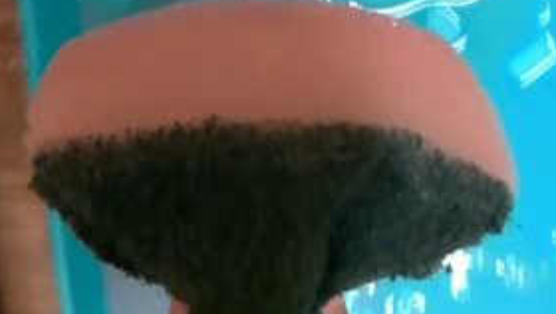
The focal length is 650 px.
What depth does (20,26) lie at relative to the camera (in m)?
0.186

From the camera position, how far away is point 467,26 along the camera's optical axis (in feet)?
0.647

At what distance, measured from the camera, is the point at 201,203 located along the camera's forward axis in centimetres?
7.1

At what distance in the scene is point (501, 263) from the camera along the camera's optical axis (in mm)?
236

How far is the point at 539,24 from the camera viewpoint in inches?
7.74

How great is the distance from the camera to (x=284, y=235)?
72 mm

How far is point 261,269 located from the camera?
2.86 inches

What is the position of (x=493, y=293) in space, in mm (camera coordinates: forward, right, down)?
(242, 78, 49)

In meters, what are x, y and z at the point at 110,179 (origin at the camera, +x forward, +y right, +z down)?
(0.071, -0.018, 0.002)

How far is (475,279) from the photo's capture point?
24.0cm

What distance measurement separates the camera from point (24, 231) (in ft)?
0.780

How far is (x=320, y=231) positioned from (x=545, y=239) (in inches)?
7.18

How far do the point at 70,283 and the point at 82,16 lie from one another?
0.316 feet

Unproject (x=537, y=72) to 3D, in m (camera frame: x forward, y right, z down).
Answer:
(0.203, 0.081, -0.027)

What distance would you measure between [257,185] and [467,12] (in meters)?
0.147
